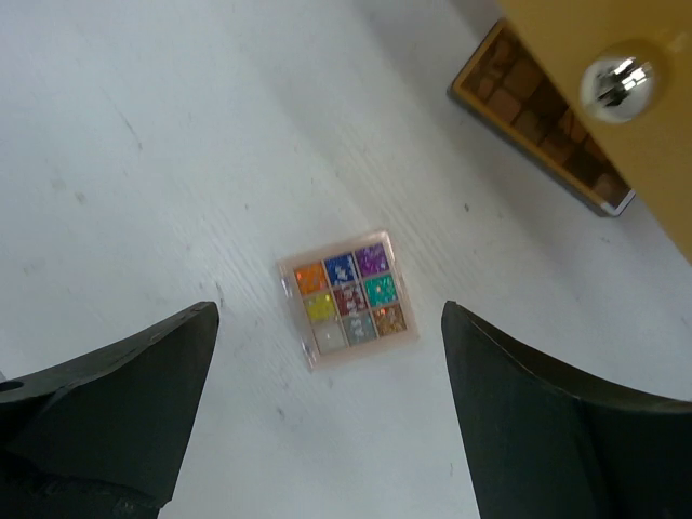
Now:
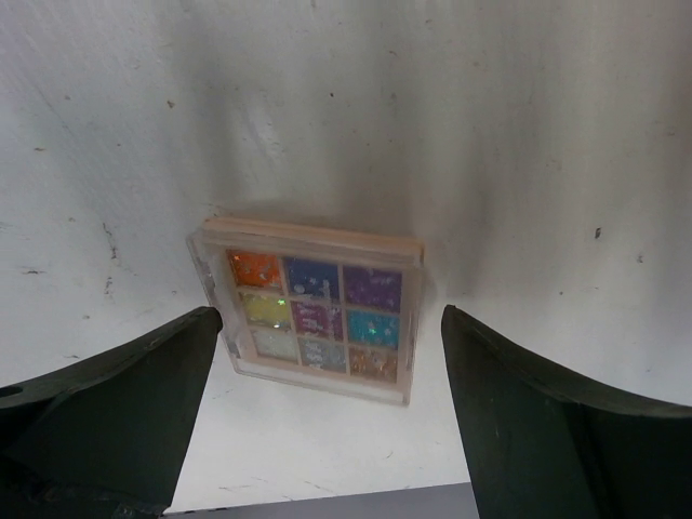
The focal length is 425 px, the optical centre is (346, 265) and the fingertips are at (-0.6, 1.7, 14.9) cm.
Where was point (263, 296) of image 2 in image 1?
[317, 297]
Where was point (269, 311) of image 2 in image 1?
[322, 309]
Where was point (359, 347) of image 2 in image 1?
[377, 310]
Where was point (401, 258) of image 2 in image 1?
[378, 234]
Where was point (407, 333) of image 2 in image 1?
[398, 281]
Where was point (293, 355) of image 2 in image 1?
[342, 341]
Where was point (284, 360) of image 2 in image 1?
[338, 349]
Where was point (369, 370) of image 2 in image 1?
[388, 328]
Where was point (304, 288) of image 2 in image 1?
[338, 278]
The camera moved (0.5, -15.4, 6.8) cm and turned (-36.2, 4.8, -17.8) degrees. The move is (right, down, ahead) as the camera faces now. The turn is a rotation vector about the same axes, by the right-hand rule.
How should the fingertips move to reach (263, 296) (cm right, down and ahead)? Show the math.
Match in image 1: (317, 297)
Lens distortion: small
Corrected for the turn = (317, 297) rotated by (36.2, -4.8, 17.8) degrees = (310, -16)
Shift in y = -16 − 296 = -312 px
Pixels from centre = -16 − 265 = -281 px
Depth = (focal length × move down − pixels from centre × move ahead) ÷ shift = (425 × (-15.4) − (-281) × 6.8) ÷ (-312) = (-6545 − (-1910.8)) ÷ (-312) = -4634.2 ÷ (-312) = 14.9 cm
Right of the camera = (x − centre x) × depth ÷ focal length = (263 − 346) × 14.9 ÷ 425 = -2.9 cm
Down from the camera = (y − centre y) × depth ÷ focal length = (296 − 265) × 14.9 ÷ 425 = 1.1 cm
From the fingertips = (right, down, depth) − fingertips = (-2.9, 1.1, 14.9) − (-0.6, 1.7, 14.9) = (-2.3, -0.6, 0.0) cm
Between the fingers? maybe
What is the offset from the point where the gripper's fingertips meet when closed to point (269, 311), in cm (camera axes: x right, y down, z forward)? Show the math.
Match in image 1: (322, 309)
Lens distortion: small
Corrected for the turn = (322, 309) rotated by (36.2, -4.8, 17.8) degrees = (312, 2)
Shift in y = 2 − 311 = -309 px
Pixels from centre = 2 − 265 = -263 px
Depth = (focal length × move down − pixels from centre × move ahead) ÷ shift = (425 × (-15.4) − (-263) × 6.8) ÷ (-309) = (-6545 − (-1788.4)) ÷ (-309) = -4756.6 ÷ (-309) = 15.4 cm
Right of the camera = (x − centre x) × depth ÷ focal length = (269 − 346) × 15.4 ÷ 425 = -2.8 cm
Down from the camera = (y − centre y) × depth ÷ focal length = (311 − 265) × 15.4 ÷ 425 = 1.7 cm
From the fingertips = (right, down, depth) − fingertips = (-2.8, 1.7, 15.4) − (-0.6, 1.7, 14.9) = (-2.2, 0.0, 0.5) cm
Between the fingers? maybe
